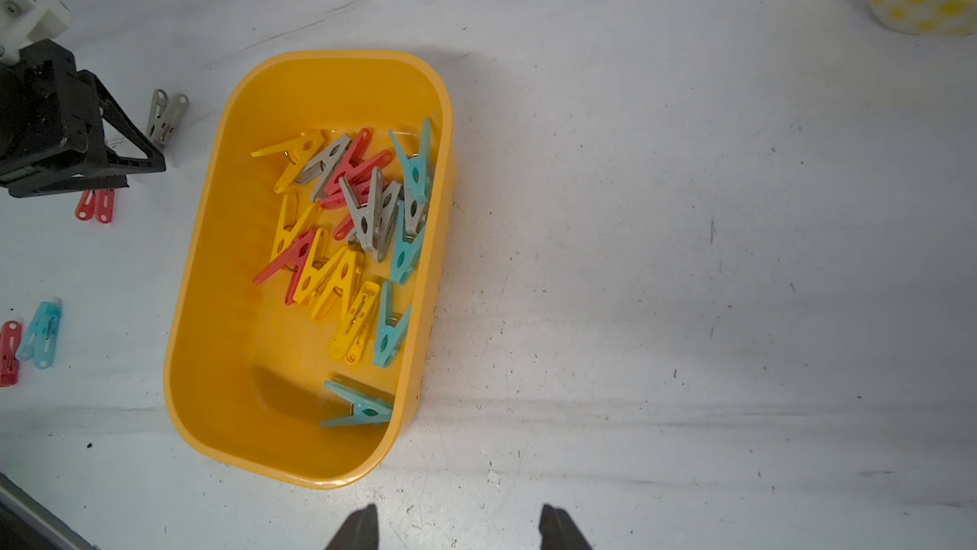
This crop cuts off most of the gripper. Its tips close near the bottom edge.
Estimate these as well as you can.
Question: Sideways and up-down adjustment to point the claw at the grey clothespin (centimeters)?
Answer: Left 28.1 cm / up 7.6 cm

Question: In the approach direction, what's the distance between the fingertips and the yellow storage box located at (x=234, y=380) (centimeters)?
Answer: Roughly 17.5 cm

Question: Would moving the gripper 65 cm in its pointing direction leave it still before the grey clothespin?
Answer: No

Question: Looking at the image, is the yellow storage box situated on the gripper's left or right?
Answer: Left

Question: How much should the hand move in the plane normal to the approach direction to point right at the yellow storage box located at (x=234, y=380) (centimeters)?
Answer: Left 17.1 cm / down 8.8 cm

